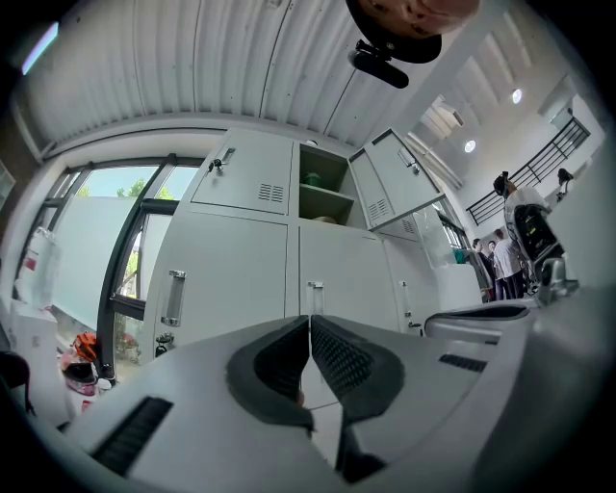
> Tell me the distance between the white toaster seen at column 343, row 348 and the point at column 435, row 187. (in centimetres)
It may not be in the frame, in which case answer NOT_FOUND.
NOT_FOUND
